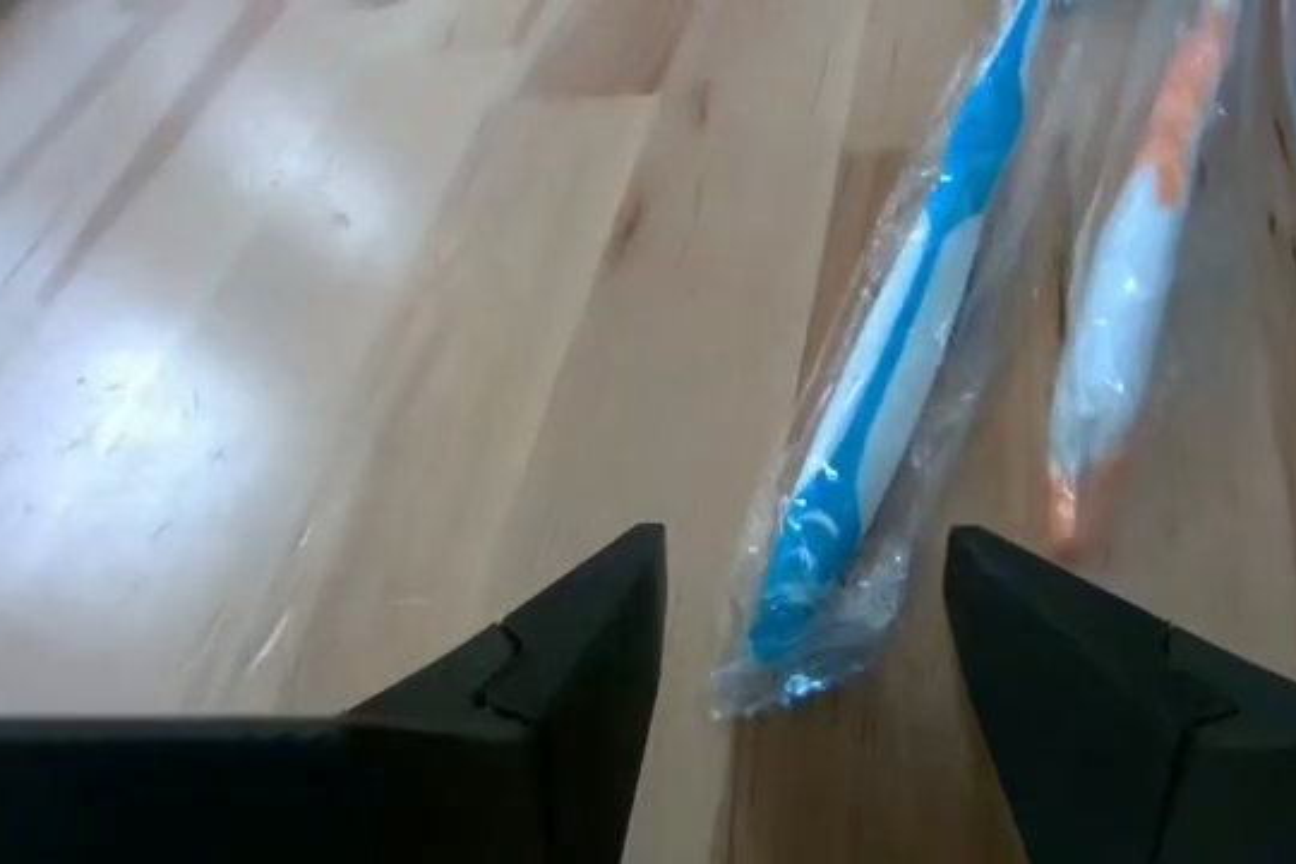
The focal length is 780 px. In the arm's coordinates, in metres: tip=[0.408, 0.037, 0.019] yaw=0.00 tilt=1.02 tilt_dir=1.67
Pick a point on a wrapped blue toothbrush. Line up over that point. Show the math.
Wrapped blue toothbrush: at (862, 433)
Where the gripper would land: (806, 573)
Offset right in the picture ≈ 0.010 m
Offset up in the picture ≈ 0.020 m
Picture right, in the arm's axes = (cos(yaw), sin(yaw)) = (cos(0.00), sin(0.00)) = (1.000, 0.000)
Picture up, in the arm's axes = (-sin(yaw), cos(yaw)) = (0.000, 1.000)
Move = offset right × picture right + offset up × picture up = 0.010 × (1.000, 0.000) + 0.020 × (0.000, 1.000) = (0.010, 0.020) m
Goal = tip + move = (0.408, 0.037) + (0.010, 0.020) = (0.418, 0.057) m
Length of the move = √(0.010² + 0.020²) = 0.022 m
Already lined up (within 0.02 m)? 0.022 ≥ 0.02, so no
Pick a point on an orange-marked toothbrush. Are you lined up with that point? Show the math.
Orange-marked toothbrush: at (1119, 339)
Where the gripper would land: (806, 573)
Offset right in the picture ≈ 0.049 m
Offset up in the picture ≈ 0.030 m
Picture right, in the arm's axes = (cos(yaw), sin(yaw)) = (cos(0.00), sin(0.00)) = (1.000, 0.000)
Picture up, in the arm's axes = (-sin(yaw), cos(yaw)) = (0.000, 1.000)
Move = offset right × picture right + offset up × picture up = 0.049 × (1.000, 0.000) + 0.030 × (0.000, 1.000) = (0.049, 0.030) m
Goal = tip + move = (0.408, 0.037) + (0.049, 0.030) = (0.457, 0.067) m
Length of the move = √(0.049² + 0.030²) = 0.057 m
Lined up (within 0.02 m)? 0.057 ≥ 0.02, so no
